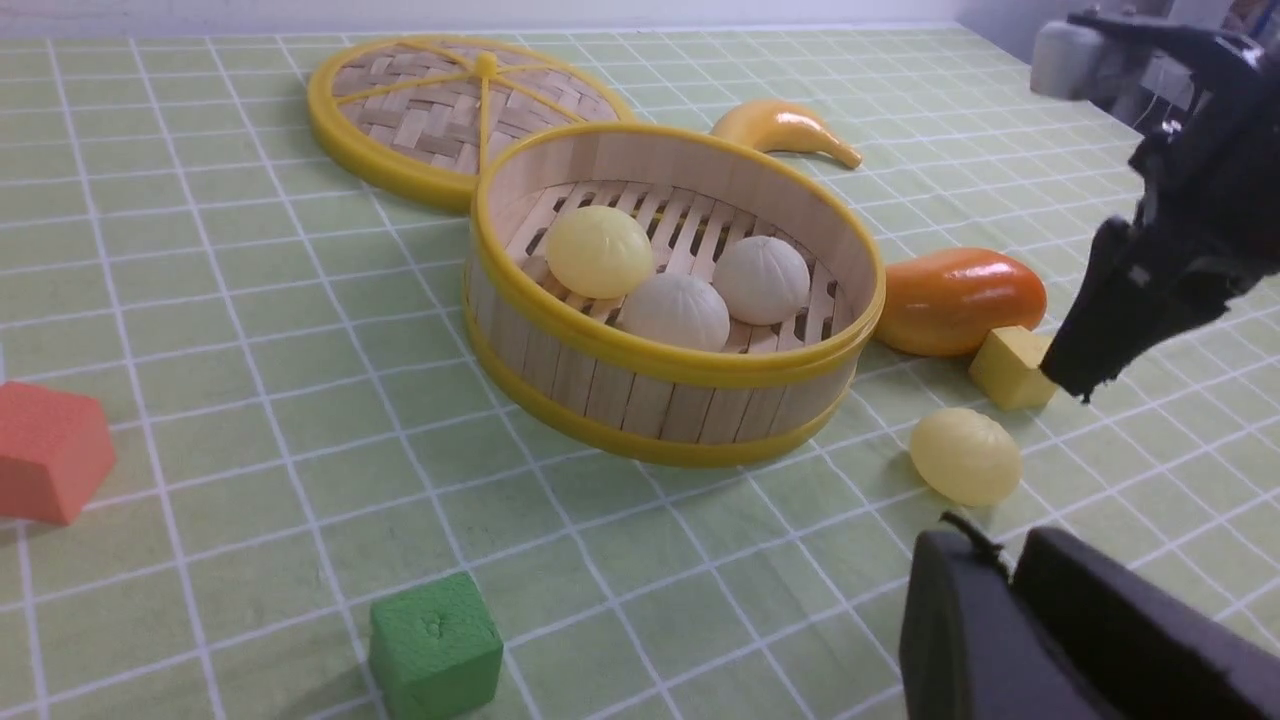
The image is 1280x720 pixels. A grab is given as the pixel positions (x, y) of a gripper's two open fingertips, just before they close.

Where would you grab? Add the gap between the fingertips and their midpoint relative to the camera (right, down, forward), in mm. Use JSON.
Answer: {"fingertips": [[877, 431], [1035, 518]], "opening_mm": 84, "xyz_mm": [154, 51, 453]}

